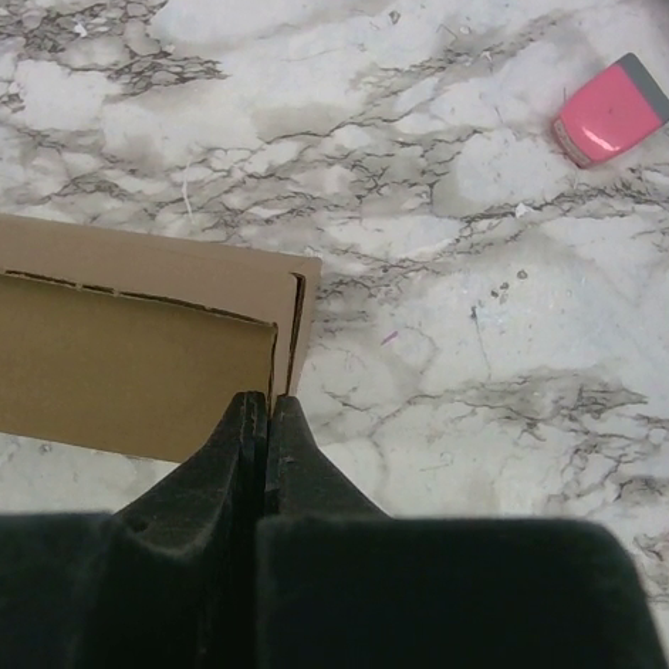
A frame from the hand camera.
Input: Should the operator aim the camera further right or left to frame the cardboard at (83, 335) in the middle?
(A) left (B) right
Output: (A)
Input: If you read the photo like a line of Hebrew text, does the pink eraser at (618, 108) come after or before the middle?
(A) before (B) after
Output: (A)
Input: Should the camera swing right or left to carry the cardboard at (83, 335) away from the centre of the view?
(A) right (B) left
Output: (A)
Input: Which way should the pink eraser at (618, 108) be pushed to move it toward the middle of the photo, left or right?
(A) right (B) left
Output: (B)
